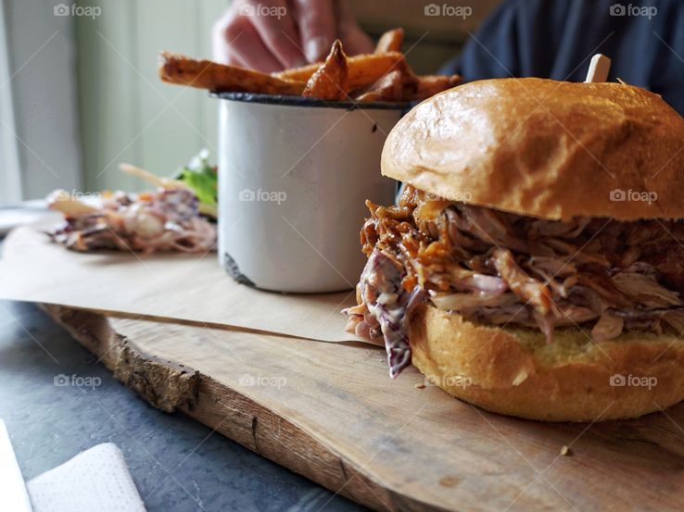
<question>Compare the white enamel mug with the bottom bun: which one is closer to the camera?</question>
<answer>the bottom bun</answer>
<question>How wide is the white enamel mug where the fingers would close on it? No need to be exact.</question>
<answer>0.08 metres</answer>
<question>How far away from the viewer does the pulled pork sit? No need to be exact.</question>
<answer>0.21 metres</answer>
